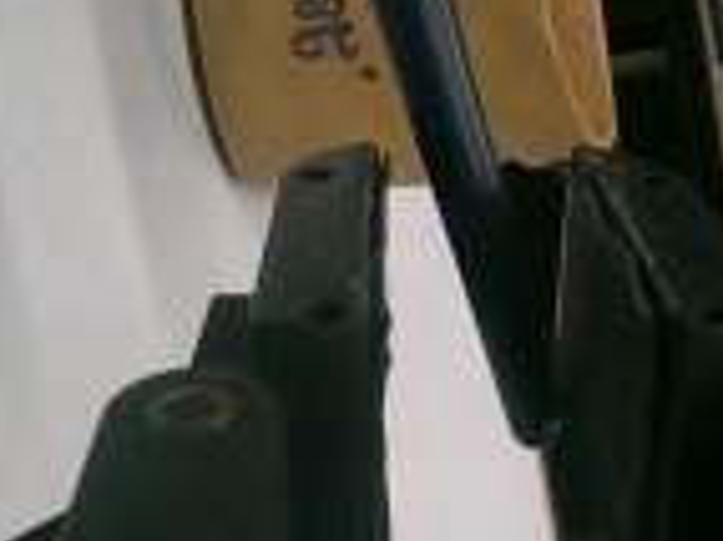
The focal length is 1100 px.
please estimate depth for the surface at x=442, y=457
[A] 54 centimetres
[B] 34 centimetres
[C] 22 centimetres
Answer:
B
farther from camera: the surface at x=422, y=346 than the surface at x=240, y=88?
[A] Yes
[B] No
Answer:
A
Which of the two, the surface at x=715, y=305 or the surface at x=710, y=98, is further from the camera?
[A] the surface at x=710, y=98
[B] the surface at x=715, y=305
Answer:
A
What's the as-the-crow-flies distance from the surface at x=715, y=305 to the surface at x=685, y=53?
[A] 160 centimetres
[B] 76 centimetres
[C] 232 centimetres
[D] 110 centimetres
Answer:
D
